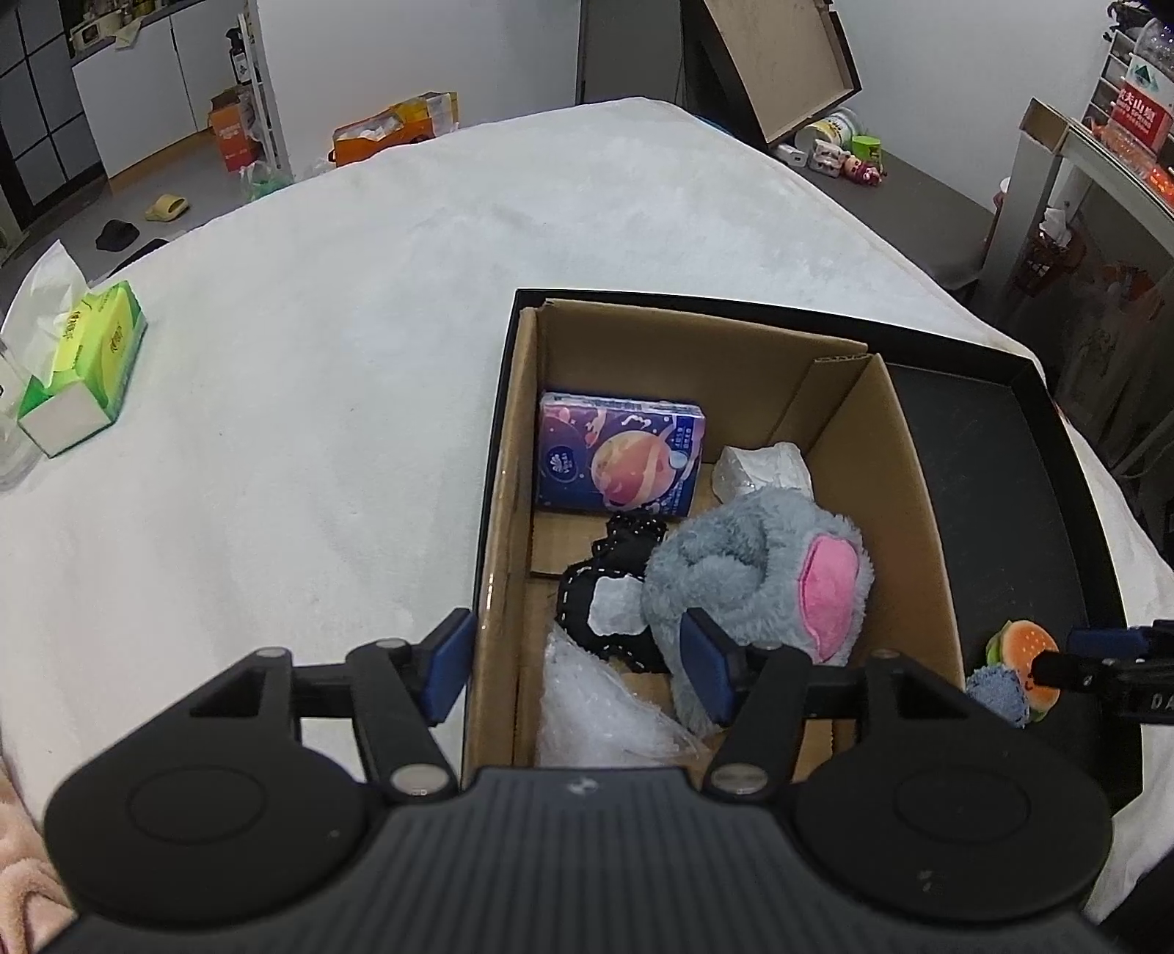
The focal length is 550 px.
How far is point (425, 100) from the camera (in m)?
1.14
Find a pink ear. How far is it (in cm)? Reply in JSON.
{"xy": [830, 594], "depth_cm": 17.3}
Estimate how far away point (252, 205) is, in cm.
46.9
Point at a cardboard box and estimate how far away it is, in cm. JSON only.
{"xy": [910, 470], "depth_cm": 18.6}
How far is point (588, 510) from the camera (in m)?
0.26
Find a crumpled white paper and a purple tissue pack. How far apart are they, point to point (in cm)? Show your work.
Crumpled white paper: pixel (764, 470), depth ≈ 25.2 cm
Purple tissue pack: pixel (617, 455), depth ≈ 24.0 cm
Gap across the image ≈ 7.2 cm
Depth gap = 25.2 − 24.0 = 1.2 cm
Straight-line distance = √(gap across the image² + depth gap²) = √(7.2² + 1.2²) = 7.3 cm
